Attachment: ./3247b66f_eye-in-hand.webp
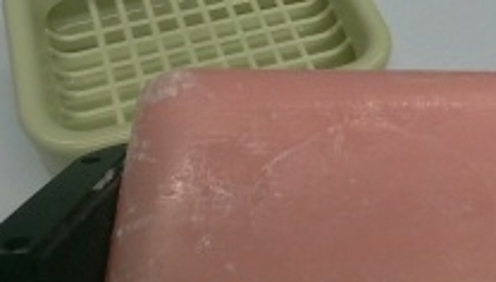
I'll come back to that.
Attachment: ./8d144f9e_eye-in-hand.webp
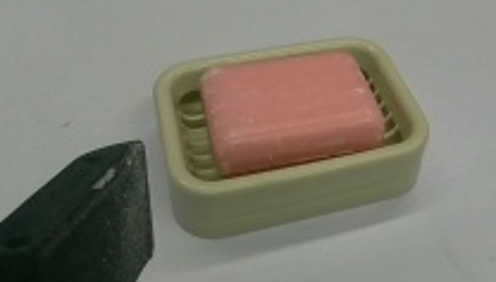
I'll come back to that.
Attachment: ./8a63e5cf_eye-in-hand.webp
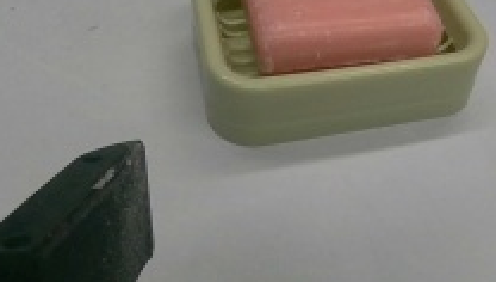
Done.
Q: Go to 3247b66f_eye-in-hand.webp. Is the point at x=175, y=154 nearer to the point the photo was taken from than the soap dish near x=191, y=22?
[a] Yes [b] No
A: a
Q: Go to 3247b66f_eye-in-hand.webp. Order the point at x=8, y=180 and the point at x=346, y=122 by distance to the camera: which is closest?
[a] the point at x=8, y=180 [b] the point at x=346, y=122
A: b
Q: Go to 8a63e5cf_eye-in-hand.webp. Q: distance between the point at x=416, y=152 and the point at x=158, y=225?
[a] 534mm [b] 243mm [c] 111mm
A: c
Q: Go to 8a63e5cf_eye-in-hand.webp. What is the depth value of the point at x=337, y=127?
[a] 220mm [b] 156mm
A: a
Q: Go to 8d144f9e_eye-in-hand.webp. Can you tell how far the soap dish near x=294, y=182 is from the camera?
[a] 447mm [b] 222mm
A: b
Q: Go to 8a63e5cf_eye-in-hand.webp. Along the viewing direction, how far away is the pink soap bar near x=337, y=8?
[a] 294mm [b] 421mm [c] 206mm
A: c
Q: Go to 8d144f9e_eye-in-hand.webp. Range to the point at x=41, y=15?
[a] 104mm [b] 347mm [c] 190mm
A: b
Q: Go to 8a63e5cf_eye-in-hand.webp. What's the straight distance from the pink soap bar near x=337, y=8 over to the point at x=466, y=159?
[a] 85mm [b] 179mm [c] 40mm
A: a
